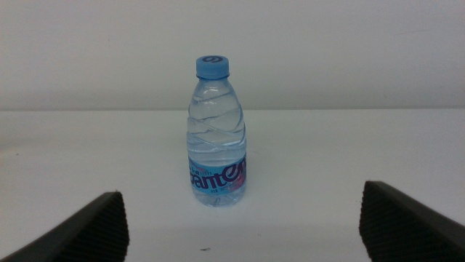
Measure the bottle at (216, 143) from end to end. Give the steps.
Real size ≈ 16.1 cm
Opposite edges: (216, 55), (216, 206)
Apparent size = 206 - 55 = 151 px
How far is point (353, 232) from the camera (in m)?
0.338
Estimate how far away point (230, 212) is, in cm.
36.3
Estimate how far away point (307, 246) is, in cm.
32.3
